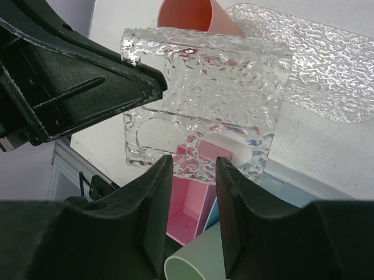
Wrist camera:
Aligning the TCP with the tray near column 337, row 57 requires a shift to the right.
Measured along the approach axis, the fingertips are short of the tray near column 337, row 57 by 0.215 m.
